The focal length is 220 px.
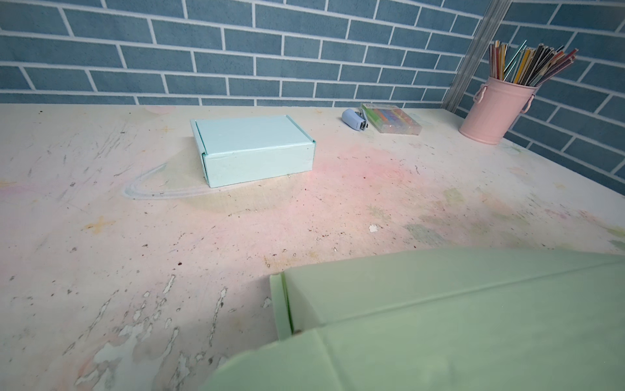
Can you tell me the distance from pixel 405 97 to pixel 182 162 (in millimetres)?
687

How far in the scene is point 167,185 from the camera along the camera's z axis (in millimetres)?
274

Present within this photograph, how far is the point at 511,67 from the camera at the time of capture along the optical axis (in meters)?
0.462

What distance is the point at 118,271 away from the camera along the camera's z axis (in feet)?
0.616

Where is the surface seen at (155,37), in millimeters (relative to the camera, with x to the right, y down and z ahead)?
(-286, -318, 423)

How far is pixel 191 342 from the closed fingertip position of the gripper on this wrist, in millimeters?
107

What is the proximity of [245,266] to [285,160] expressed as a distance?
0.520 feet

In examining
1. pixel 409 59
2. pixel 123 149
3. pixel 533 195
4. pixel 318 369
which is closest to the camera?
pixel 318 369

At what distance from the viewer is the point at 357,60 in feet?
1.882

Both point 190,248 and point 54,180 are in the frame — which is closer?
point 190,248

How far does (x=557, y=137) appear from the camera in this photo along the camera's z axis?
21.26 inches

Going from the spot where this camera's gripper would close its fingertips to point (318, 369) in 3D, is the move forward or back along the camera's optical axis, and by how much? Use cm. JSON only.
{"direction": "back", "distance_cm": 2.2}

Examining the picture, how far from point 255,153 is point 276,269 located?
5.85 inches

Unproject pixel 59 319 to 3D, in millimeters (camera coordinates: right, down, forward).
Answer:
(-176, 71, 157)

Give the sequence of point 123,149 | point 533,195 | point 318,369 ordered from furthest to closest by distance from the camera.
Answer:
point 533,195, point 123,149, point 318,369

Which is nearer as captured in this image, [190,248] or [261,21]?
[190,248]

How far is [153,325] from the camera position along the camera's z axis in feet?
0.529

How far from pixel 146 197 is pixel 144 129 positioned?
0.614 ft

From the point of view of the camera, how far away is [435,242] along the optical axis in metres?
0.259

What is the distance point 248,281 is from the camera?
195 mm

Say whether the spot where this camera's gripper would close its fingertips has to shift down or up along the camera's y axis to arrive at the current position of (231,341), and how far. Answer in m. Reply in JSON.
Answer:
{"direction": "down", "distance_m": 0.036}

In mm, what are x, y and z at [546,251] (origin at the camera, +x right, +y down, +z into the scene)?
(292, 42, 264)

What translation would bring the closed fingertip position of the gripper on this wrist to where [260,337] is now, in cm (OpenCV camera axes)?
(-3.1, 3.5, 6.9)

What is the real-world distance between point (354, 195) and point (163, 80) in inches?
18.49

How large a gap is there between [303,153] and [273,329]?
0.222 m

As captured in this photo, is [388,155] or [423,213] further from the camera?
[388,155]

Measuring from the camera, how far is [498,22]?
2.019 feet
